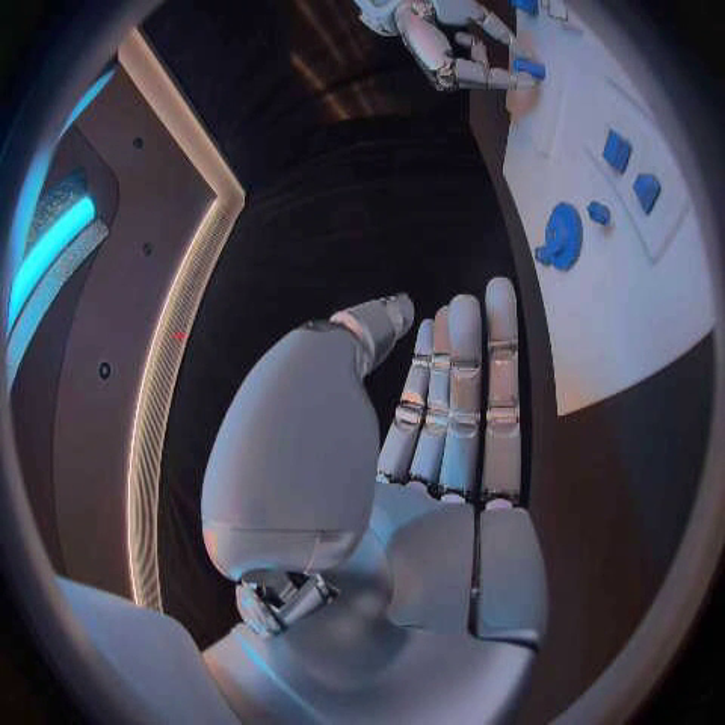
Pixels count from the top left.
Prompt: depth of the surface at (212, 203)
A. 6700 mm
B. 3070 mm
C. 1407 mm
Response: C

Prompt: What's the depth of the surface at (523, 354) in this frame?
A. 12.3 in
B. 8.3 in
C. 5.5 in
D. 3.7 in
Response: A

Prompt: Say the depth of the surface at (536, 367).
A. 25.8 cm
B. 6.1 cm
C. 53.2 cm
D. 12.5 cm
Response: A

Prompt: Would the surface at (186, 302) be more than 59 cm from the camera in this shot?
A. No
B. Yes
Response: B

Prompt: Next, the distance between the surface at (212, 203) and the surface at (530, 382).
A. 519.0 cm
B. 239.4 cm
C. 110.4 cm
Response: B

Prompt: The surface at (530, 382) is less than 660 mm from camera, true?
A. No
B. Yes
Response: B

